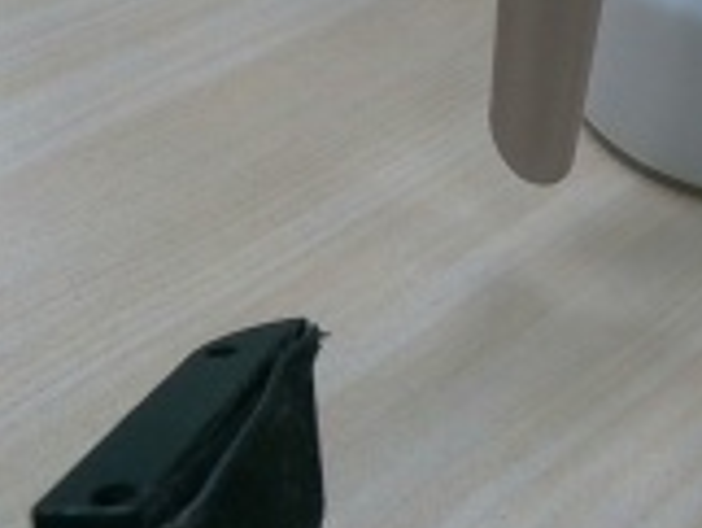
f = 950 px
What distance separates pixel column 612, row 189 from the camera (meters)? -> Approx. 0.191 m
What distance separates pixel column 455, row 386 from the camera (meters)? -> Approx. 0.163 m
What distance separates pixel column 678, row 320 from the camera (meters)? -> Approx. 0.168 m
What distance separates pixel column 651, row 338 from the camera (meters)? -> Approx. 0.166 m
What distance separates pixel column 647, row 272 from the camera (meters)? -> Approx. 0.176 m
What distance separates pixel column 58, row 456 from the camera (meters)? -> Approx. 0.160 m
